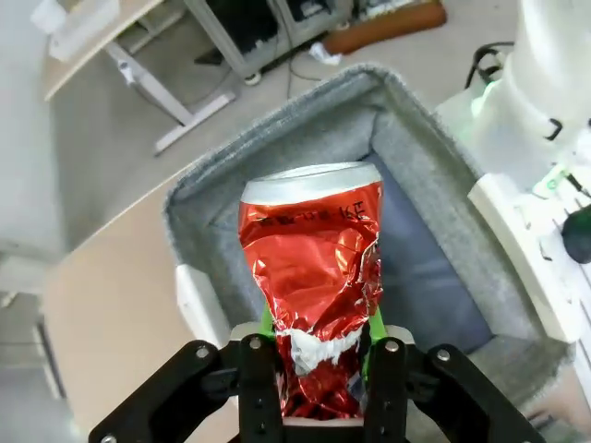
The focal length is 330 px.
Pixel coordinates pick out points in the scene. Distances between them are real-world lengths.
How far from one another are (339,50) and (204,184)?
4.466ft

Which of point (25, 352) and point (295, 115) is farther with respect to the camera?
point (25, 352)

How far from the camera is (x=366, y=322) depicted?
0.379 feet

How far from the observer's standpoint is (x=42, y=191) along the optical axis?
1556mm

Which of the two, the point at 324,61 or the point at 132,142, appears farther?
the point at 132,142

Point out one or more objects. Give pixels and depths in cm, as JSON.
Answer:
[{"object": "red can", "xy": [313, 263], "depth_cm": 10.3}, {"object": "basket", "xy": [278, 157], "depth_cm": 29.9}]

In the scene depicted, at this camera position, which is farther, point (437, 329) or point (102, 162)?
point (102, 162)

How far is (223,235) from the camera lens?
0.334 m

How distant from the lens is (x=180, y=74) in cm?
161.5

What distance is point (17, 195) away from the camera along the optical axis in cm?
132.8

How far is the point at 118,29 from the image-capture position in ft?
2.866

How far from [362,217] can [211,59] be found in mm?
1750

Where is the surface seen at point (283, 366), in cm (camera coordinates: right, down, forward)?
(-0.5, 5.0, 11.3)

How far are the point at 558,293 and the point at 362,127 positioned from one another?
227 millimetres

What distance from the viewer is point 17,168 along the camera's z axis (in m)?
1.393

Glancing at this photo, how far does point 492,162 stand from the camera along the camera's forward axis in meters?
0.395

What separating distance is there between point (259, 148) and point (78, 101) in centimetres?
234.1

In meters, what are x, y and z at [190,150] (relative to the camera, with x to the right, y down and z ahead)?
(-0.481, -0.345, 1.458)
